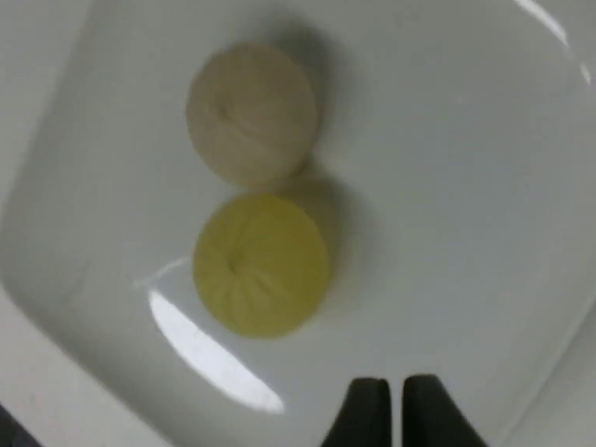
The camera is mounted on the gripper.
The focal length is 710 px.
Of point (x=47, y=158) and point (x=351, y=187), is the latter farther from the camera?
No.
Point (x=198, y=439) from point (x=480, y=355), distance? [centimetres]
13.6 cm.
What's the length of the vector from point (x=595, y=293) to point (x=223, y=212)? [centimetres]
14.4 cm.
Tell me the distance from the viewpoint to point (x=223, y=212). [centimetres]
27.7 cm.
Could you tell me how far apart point (x=47, y=158) and point (x=351, y=187) really are? [centimetres]
15.8 cm.
please estimate depth for point (x=480, y=355)
[centimetres]
26.9 cm.
the depth at point (x=595, y=293)? [centimetres]
25.2 cm.
Quick one: point (x=198, y=439) or point (x=453, y=42), which is farther out from the camera?
Point (x=198, y=439).
